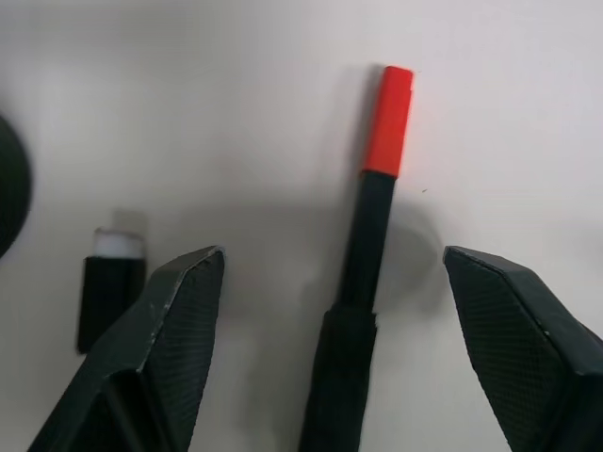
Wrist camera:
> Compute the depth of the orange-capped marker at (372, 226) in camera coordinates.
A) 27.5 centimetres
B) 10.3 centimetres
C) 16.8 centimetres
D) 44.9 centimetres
B) 10.3 centimetres
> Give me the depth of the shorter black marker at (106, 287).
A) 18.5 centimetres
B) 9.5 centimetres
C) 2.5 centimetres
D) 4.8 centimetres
B) 9.5 centimetres
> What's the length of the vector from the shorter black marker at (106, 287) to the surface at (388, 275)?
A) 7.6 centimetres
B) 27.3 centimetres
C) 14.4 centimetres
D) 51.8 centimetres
A) 7.6 centimetres
